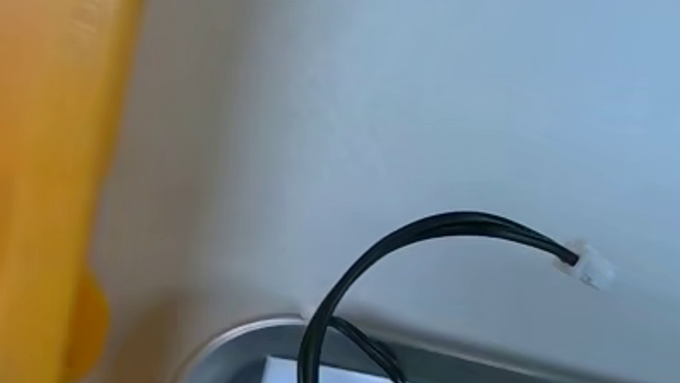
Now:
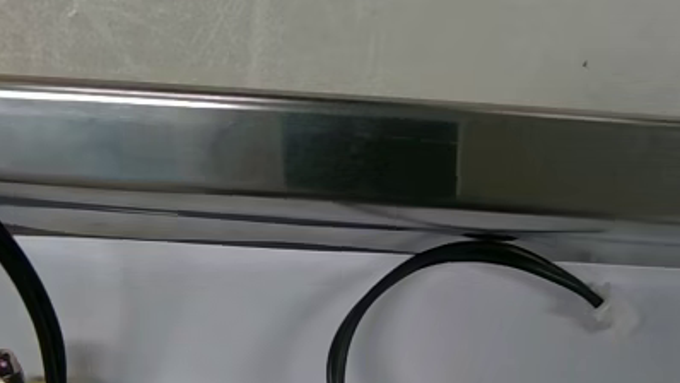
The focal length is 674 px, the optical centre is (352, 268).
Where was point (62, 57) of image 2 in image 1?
[404, 303]
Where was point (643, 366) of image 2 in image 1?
out of view
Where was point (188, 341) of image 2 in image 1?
out of view
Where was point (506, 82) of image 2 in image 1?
[600, 349]
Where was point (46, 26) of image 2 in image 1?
[401, 289]
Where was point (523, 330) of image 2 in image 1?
out of view
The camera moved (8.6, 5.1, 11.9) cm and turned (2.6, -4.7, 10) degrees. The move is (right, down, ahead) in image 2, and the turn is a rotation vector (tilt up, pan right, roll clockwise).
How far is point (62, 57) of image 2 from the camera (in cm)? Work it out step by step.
In image 1: (404, 303)
Lens distortion: small
Without the rotation = (404, 303) rotated by (-2.6, 4.7, -10) degrees = (468, 320)
Disparity in x = 468 - 62 = 406 px
Pixels from centre = 468 - 352 = 116 px
Depth = (focal length × move right - pixels from centre × move ahead) / disparity = (674 × 8.6 - 116 × 11.9) / 406 = (5796.4 - 1380.4) / 406 = 4416 / 406 = 10.9 cm
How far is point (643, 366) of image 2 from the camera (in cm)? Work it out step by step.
In image 1: out of view, so can't triangulate
Estimated depth ≈ 11.5 cm
